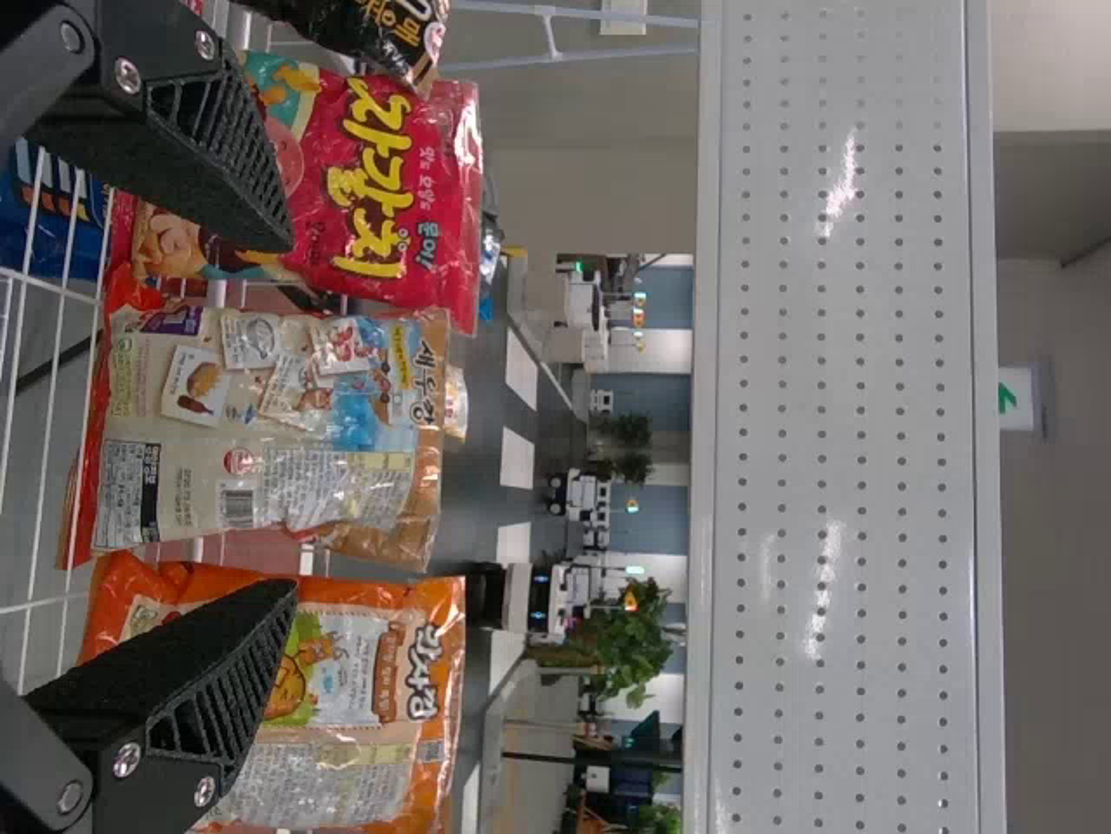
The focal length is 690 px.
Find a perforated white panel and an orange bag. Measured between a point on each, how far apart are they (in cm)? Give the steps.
Perforated white panel: pixel (842, 419), depth ≈ 43.8 cm
Orange bag: pixel (374, 676), depth ≈ 41.5 cm
Gap in the image plane ≈ 33.3 cm
Depth gap = 43.8 - 41.5 = 2.3 cm
Total distance = √(gap in the image plane² + depth gap²) = √(33.3² + 2.3²) = 33.4 cm
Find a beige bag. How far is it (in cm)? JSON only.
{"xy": [259, 433], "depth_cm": 37.9}
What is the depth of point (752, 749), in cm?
42.2
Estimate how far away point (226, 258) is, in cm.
40.0
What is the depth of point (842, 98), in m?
0.459
